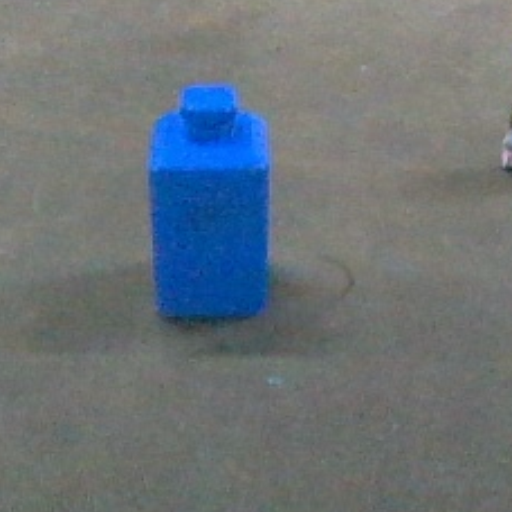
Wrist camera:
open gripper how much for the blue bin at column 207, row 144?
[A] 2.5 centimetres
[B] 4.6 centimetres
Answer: B
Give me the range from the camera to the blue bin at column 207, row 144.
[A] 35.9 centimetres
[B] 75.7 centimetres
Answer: A
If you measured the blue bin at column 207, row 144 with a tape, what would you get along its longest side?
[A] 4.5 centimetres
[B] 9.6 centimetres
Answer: B
